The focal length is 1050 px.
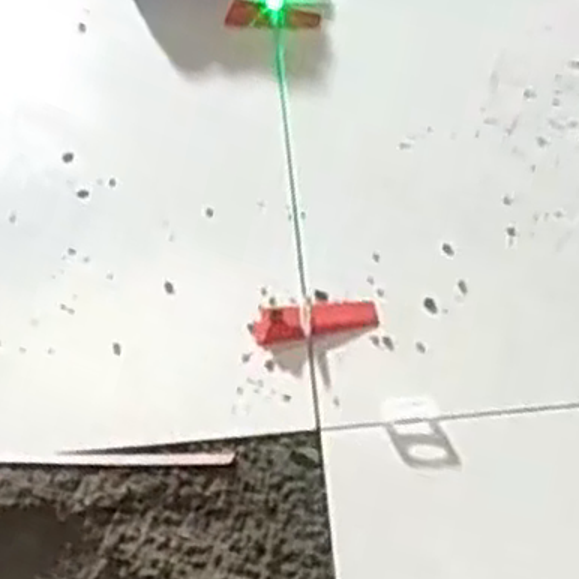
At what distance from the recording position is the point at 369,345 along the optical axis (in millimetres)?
725

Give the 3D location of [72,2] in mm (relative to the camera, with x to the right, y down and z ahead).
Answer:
(-207, -273, 1025)

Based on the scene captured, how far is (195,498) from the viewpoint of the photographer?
65.8 centimetres

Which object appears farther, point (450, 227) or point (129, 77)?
point (129, 77)

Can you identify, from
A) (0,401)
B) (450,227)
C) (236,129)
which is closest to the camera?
(0,401)

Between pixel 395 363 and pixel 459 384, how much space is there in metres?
0.046

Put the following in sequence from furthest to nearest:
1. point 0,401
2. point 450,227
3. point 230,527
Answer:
1. point 450,227
2. point 0,401
3. point 230,527

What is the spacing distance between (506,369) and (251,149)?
0.291 meters

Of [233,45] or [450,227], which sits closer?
[450,227]

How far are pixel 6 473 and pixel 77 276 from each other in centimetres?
17.1

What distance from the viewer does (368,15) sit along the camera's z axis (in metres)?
0.942

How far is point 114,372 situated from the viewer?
28.52 inches

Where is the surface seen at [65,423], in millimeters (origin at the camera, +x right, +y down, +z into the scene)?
(-150, 90, 699)

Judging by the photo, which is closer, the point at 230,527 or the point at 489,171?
the point at 230,527

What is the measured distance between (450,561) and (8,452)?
0.973ft

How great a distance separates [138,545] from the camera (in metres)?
0.628

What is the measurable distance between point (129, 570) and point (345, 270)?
0.274m

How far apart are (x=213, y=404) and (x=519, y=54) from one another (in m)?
0.426

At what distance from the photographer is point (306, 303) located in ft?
2.472

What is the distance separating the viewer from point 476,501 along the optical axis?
2.108 feet

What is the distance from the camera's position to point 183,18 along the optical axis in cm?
99.6

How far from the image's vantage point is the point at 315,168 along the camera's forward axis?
844 mm

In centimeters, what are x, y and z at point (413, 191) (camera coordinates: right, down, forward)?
(9.5, -7.5, 81.9)
